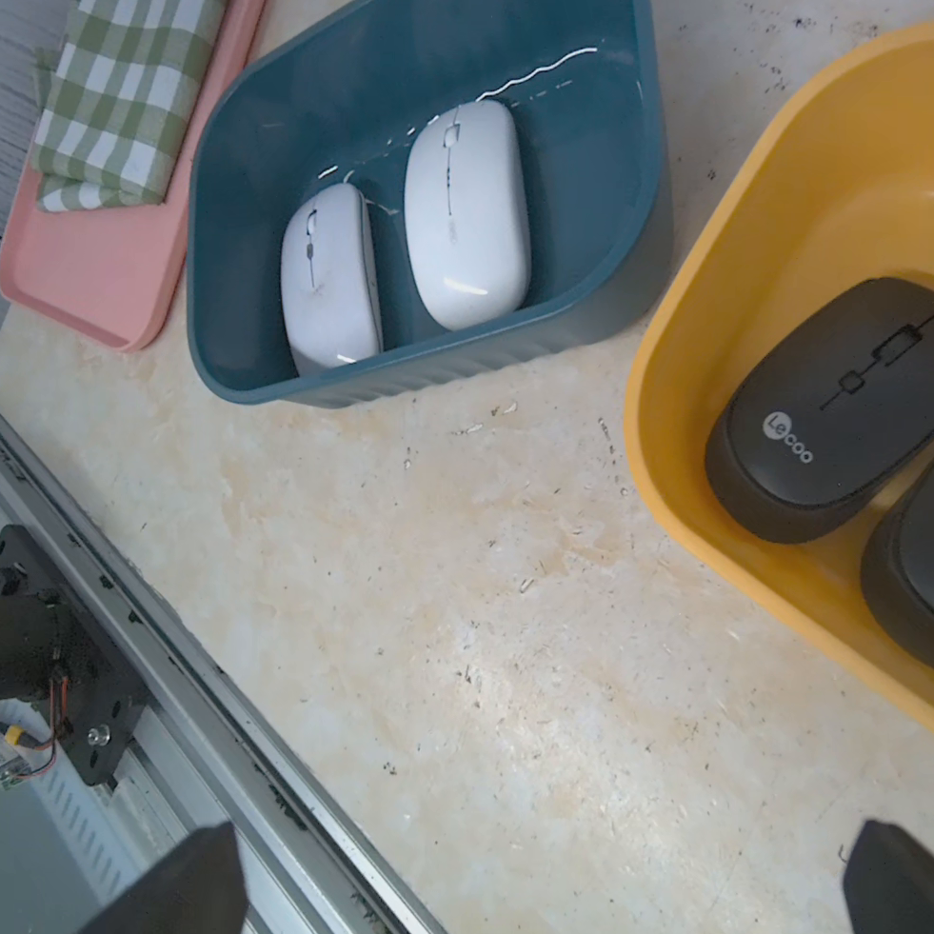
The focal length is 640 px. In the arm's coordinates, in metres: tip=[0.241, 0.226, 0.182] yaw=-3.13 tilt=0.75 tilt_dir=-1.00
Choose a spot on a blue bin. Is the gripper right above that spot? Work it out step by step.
Blue bin: pixel (515, 17)
Going straight down, the gripper lands at: (749, 674)
Gap right in the picture ~ -0.088 m
Gap up in the picture ~ 0.267 m
Picture right, in the arm's axes = (cos(yaw), sin(yaw)) = (cos(-3.13), sin(-3.13)) = (-1.000, -0.012)
Picture up, in the arm's axes = (-sin(yaw), cos(yaw)) = (0.012, -1.000)
Move = gap right * picture right + gap up * picture up = -0.088 * (-1.000, -0.012) + 0.267 * (0.012, -1.000) = (0.091, -0.266) m
Target = tip + move = (0.241, 0.226) + (0.091, -0.266) = (0.332, -0.040) m
Distance to move = sqrt(0.091**2 + (-0.266)**2) = 0.281 m
Lined up (within 0.02 m)? 0.281 >= 0.02, so no
